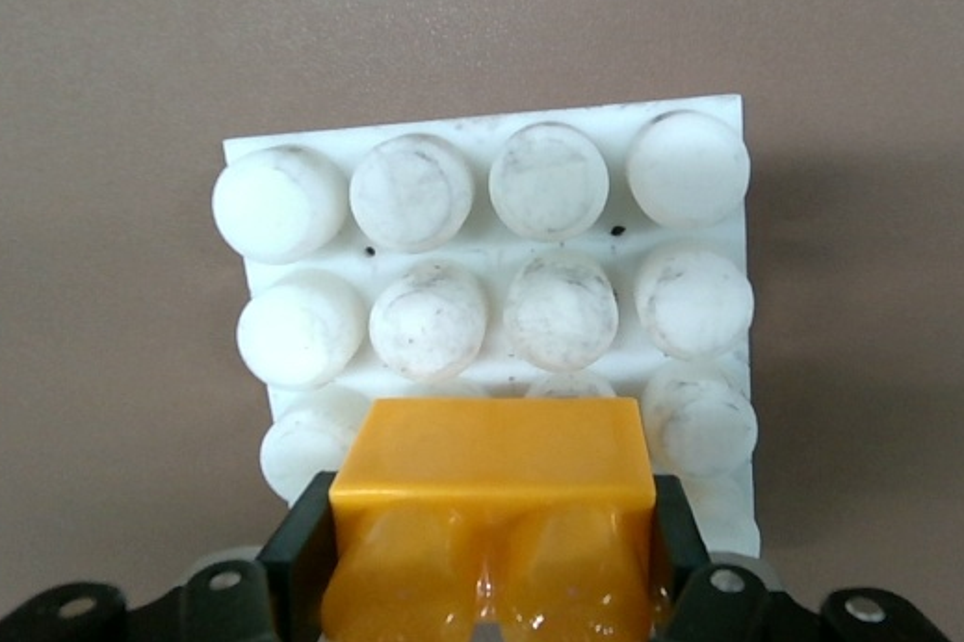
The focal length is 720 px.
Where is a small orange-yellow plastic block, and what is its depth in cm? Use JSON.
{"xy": [502, 511], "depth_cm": 13.6}
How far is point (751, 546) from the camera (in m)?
0.179
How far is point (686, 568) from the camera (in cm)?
11.9
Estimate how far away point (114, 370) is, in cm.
20.0
